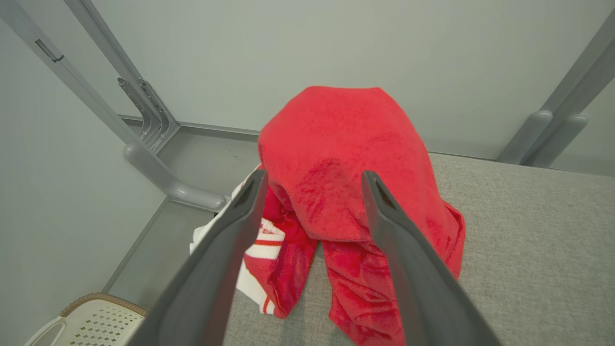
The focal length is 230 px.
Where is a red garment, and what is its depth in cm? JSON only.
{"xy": [337, 143], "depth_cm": 14.5}
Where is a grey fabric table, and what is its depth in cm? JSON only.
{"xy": [528, 231], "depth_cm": 18.2}
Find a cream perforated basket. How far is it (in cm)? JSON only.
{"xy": [88, 324], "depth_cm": 41.7}
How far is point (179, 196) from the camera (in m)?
0.581
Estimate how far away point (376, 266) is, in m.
0.144
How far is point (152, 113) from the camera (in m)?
0.752
